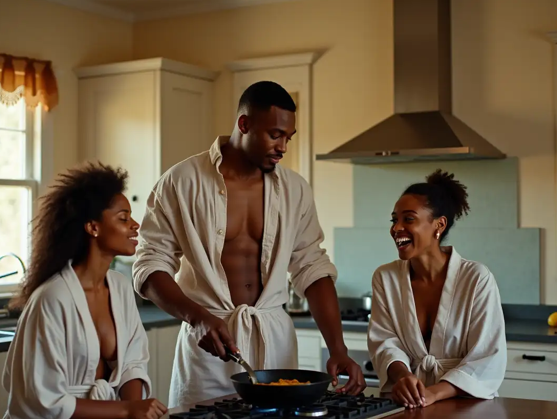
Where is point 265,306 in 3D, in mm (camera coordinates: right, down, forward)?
(-43, 315, 2663)

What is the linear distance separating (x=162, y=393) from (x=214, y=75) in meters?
2.03

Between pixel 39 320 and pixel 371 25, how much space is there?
10.4ft

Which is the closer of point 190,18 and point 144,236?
point 144,236

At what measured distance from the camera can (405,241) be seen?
2660 millimetres

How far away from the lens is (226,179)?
8.97ft

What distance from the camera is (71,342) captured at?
215cm

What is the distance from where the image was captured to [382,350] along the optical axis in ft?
8.34

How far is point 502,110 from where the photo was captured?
4.41 meters

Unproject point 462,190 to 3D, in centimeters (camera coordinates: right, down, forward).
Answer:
(63, -7, 284)

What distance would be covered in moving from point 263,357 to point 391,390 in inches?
17.0

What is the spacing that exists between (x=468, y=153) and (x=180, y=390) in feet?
6.56

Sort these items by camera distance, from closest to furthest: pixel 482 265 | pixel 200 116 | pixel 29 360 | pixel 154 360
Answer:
pixel 29 360, pixel 482 265, pixel 154 360, pixel 200 116

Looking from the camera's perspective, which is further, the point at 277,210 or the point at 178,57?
the point at 178,57

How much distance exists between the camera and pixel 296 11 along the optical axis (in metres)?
5.00

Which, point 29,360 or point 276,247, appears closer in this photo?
point 29,360

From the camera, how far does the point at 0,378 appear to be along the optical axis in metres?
3.61

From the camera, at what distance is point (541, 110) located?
4321 mm

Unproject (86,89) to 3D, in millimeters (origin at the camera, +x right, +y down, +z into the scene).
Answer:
(-1198, -750, 5137)

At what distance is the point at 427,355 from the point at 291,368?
0.51 m

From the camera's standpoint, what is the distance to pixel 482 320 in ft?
8.20

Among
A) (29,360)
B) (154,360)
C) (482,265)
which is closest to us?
(29,360)

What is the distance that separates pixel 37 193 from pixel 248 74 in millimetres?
1463
